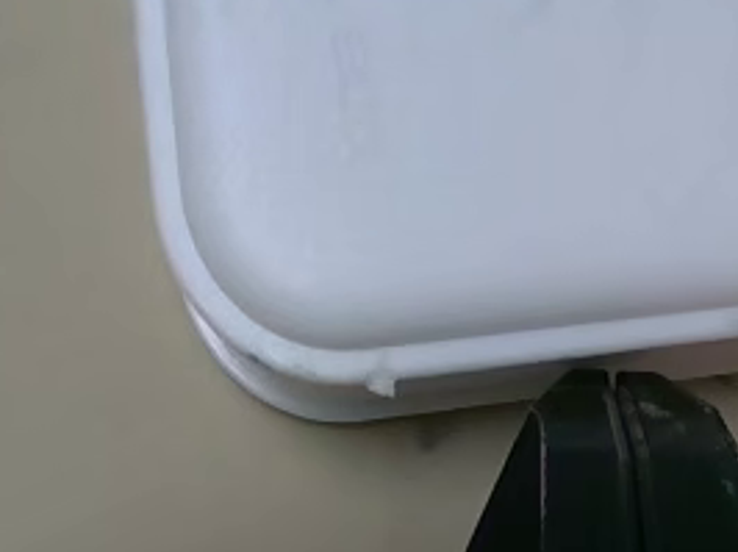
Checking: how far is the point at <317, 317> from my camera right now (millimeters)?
Around 94 millimeters.
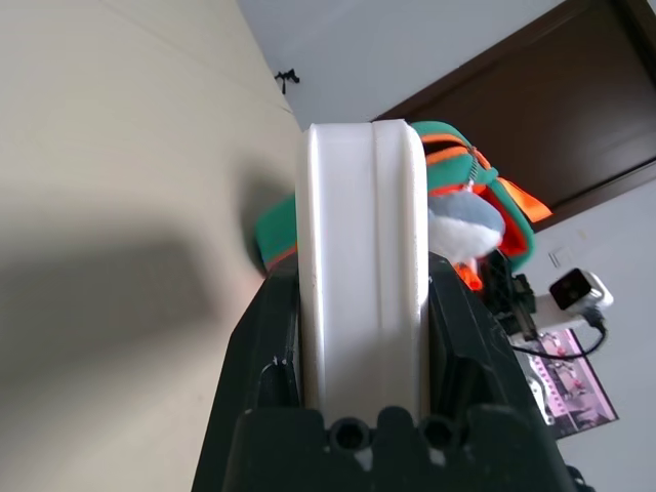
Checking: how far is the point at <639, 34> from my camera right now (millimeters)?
Around 2064 millimeters.
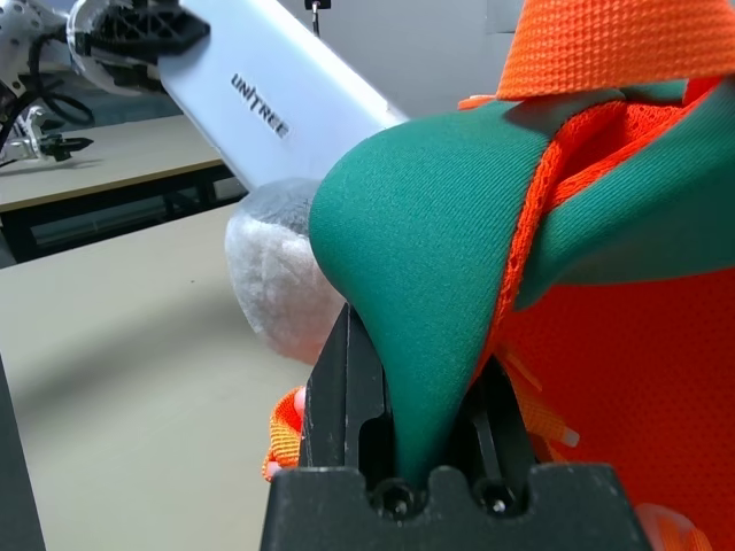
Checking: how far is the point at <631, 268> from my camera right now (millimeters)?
Around 92 millimeters.
